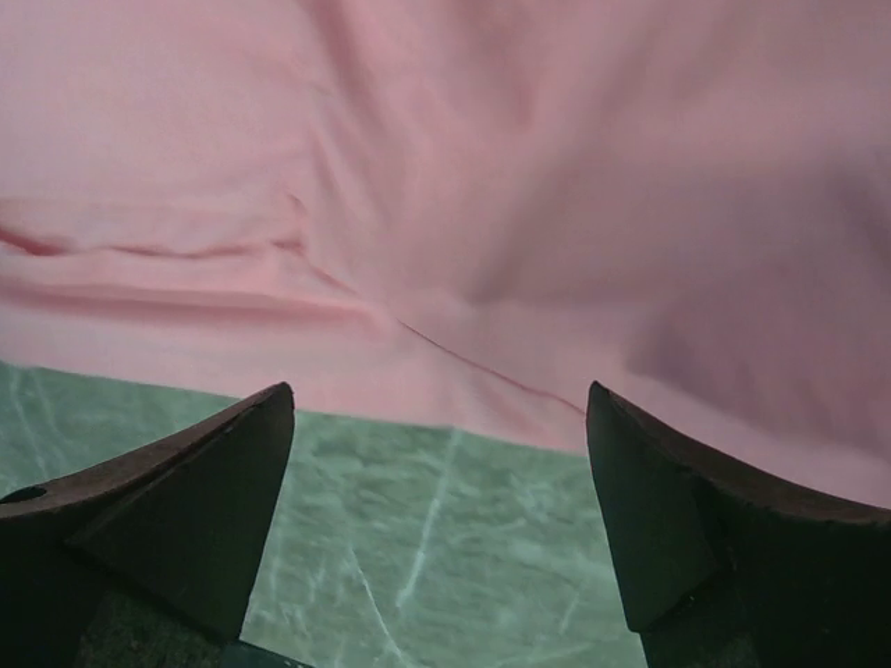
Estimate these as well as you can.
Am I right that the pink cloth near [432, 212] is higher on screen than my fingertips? Yes.
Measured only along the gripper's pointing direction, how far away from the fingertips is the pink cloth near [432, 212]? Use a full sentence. The fingertips would come level with the pink cloth near [432, 212] after a forward move of 6.4cm.
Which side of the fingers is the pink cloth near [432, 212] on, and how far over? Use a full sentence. The side-to-side move that centers the gripper on the pink cloth near [432, 212] is 0.3cm left.
